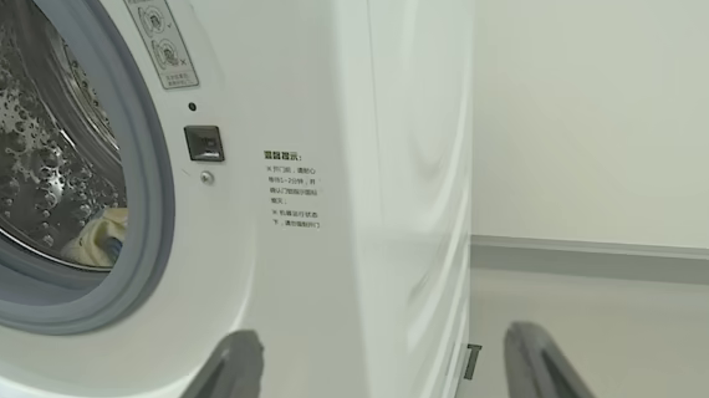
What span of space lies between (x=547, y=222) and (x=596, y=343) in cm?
22.1

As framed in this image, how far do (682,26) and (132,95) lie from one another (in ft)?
2.541

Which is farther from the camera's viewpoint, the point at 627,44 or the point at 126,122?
the point at 627,44

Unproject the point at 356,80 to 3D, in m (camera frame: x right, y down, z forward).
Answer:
(0.002, -0.062, 0.337)

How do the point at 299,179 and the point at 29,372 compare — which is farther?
the point at 29,372

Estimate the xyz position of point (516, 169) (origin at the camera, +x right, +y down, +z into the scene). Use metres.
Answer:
(0.262, -0.046, 0.991)

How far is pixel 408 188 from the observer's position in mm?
457

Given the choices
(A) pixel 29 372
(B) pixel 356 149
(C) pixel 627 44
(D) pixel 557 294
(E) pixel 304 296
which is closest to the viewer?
(B) pixel 356 149

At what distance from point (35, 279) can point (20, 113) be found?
0.791 feet

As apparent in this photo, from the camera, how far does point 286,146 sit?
0.344 meters

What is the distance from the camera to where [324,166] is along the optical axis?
1.126 ft

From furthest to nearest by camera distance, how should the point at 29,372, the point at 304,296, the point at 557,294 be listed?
the point at 557,294, the point at 29,372, the point at 304,296

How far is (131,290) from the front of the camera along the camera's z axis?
18.05 inches

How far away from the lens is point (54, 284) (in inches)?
21.10

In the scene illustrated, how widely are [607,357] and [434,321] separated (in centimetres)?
40.7

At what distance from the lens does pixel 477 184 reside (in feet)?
3.337

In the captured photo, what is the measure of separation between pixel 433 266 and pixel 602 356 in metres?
0.446

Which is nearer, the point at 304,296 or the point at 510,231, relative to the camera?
the point at 304,296

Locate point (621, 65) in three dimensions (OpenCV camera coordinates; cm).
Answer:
(38.6, -19.2, 89.2)

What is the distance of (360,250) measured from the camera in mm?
366

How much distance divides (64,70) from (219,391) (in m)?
0.741

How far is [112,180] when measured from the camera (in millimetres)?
696

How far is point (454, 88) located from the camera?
59.6cm
